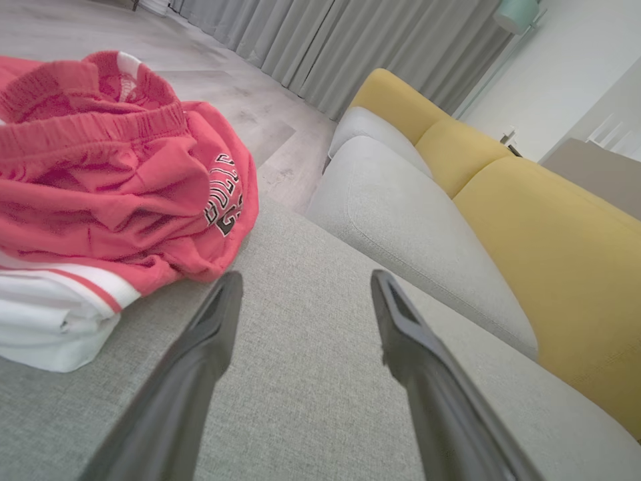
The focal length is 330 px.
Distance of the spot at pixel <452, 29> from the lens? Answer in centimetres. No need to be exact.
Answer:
about 312 cm
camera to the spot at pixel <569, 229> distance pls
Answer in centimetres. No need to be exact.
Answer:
about 95 cm
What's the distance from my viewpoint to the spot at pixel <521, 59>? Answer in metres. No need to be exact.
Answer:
about 2.69 m
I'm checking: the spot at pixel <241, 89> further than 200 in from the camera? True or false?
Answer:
false
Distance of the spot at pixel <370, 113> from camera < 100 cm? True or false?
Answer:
false
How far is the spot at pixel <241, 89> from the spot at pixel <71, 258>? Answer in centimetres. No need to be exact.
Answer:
about 247 cm
